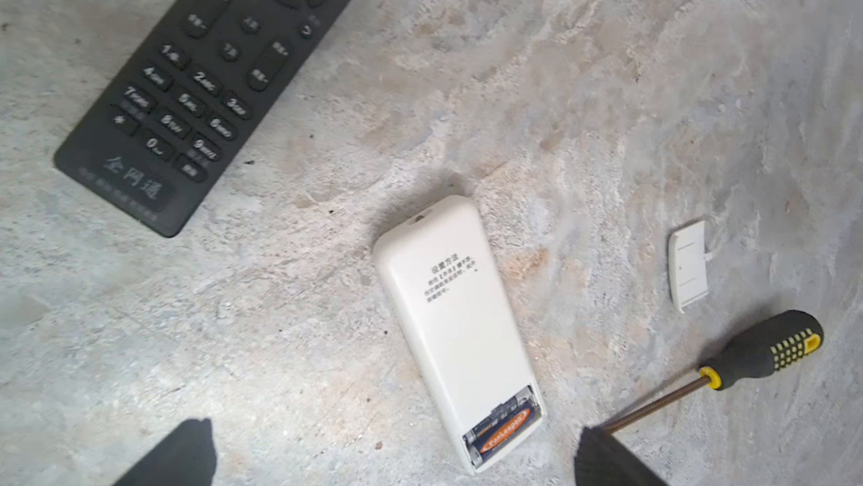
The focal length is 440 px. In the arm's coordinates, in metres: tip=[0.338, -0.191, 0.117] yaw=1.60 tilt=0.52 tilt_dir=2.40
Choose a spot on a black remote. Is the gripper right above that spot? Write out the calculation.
Black remote: at (159, 137)
Going straight down, the gripper lands at: (300, 286)
Error right in the image ≈ -0.051 m
Error up in the image ≈ 0.063 m
Image right, in the arm's axes = (cos(yaw), sin(yaw)) = (cos(1.60), sin(1.60)) = (-0.029, 1.000)
Image up, in the arm's axes = (-sin(yaw), cos(yaw)) = (-1.000, -0.029)
Move = error right * image right + error up * image up = -0.051 * (-0.029, 1.000) + 0.063 * (-1.000, -0.029) = (-0.062, -0.053) m
Target = tip + move = (0.338, -0.191) + (-0.062, -0.053) = (0.276, -0.244) m
Length of the move = sqrt((-0.062)^2 + (-0.053)^2) = 0.082 m
Lined up (within 0.02 m)? 0.082 >= 0.02, so no
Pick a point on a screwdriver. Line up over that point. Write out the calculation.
Screwdriver: at (783, 337)
Going straight down, the gripper lands at: (300, 286)
Error right in the image ≈ 0.321 m
Error up in the image ≈ -0.064 m
Image right, in the arm's axes = (cos(yaw), sin(yaw)) = (cos(1.60), sin(1.60)) = (-0.029, 1.000)
Image up, in the arm's axes = (-sin(yaw), cos(yaw)) = (-1.000, -0.029)
Move = error right * image right + error up * image up = 0.321 * (-0.029, 1.000) + (-0.064) * (-1.000, -0.029) = (0.055, 0.323) m
Target = tip + move = (0.338, -0.191) + (0.055, 0.323) = (0.393, 0.132) m
Length of the move = sqrt(0.055^2 + 0.323^2) = 0.328 m
Already lined up (within 0.02 m)? 0.328 >= 0.02, so no
